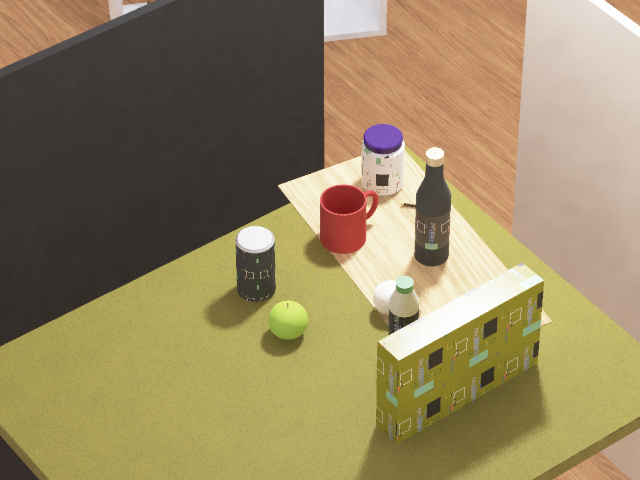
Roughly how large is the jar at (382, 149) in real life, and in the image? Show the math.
Real size ≈ 12.7 cm
Opposite edges: (382, 124), (382, 195)
Size in pixels = 195 - 124 = 71 px
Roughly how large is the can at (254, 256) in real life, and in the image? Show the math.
Real size ≈ 13.1 cm
Opposite edges: (254, 226), (256, 301)
Size in pixels = sqrt((256 - 254)^2 + (301 - 226)^2) = 75 px
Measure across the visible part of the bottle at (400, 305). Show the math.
Real size ≈ 4.7 cm
Opposite edges: (389, 305), (418, 306)
Size in pixels = sqrt((418 - 389)^2 + (306 - 305)^2) = 29 px
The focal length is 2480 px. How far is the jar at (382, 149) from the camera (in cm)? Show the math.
Distance = focal length * real size / size in pixels = 2480 * 12.7 / 71 = 443.6 cm
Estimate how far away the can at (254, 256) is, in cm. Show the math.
Distance = focal length * real size / size in pixels = 2480 * 13.1 / 75 = 433.2 cm
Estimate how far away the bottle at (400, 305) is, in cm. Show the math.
Distance = focal length * real size / size in pixels = 2480 * 4.7 / 29 = 401.9 cm
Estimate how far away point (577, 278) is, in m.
4.767
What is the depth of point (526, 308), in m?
3.983
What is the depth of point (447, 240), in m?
4.249
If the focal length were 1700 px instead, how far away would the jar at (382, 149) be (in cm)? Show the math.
Distance = focal length * real size / size in pixels = 1700 * 12.7 / 71 = 304.1 cm
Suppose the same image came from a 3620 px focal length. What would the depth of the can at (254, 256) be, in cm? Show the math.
Distance = focal length * real size / size in pixels = 3620 * 13.1 / 75 = 632.3 cm
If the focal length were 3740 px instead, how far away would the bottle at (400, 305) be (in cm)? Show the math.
Distance = focal length * real size / size in pixels = 3740 * 4.7 / 29 = 606.1 cm
